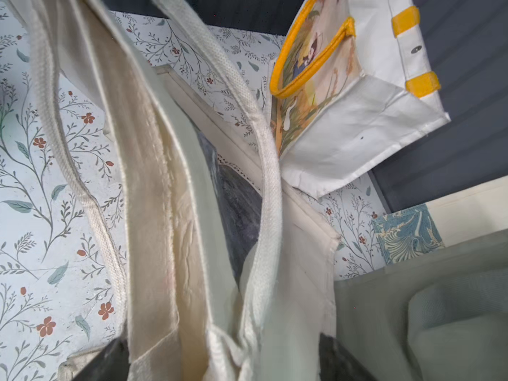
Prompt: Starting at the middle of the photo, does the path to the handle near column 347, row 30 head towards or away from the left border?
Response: away from

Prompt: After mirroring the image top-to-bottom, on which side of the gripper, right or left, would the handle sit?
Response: right

